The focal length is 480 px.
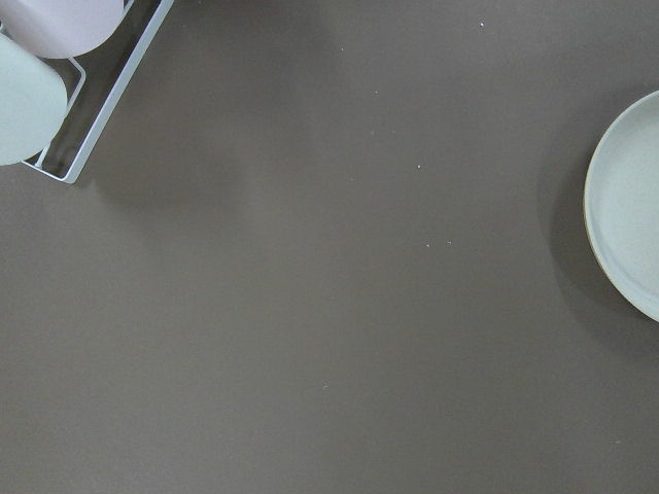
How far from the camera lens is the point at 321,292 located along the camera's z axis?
1.272 feet

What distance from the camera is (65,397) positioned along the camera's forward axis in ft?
1.246

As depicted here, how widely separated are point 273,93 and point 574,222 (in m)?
0.270

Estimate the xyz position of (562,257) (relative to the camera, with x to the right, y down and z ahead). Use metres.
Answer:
(0.191, 0.007, 0.393)

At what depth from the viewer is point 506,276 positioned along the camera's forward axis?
39.2 cm

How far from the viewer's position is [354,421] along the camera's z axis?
0.384 m

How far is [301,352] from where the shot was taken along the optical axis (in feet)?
1.264

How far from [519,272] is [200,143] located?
0.281m

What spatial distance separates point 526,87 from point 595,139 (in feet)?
0.236

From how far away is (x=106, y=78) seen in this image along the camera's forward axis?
386mm

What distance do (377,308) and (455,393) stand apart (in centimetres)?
9.3

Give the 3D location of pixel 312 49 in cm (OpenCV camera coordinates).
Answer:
(-1.4, -16.5, 39.5)

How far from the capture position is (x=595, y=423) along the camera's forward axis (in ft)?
1.274

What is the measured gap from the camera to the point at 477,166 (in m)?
0.394

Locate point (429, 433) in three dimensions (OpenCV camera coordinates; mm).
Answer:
(80, 148, 385)

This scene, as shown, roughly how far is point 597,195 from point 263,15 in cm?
30.9

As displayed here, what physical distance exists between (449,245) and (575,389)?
15.5 cm

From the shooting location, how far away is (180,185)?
0.388 metres
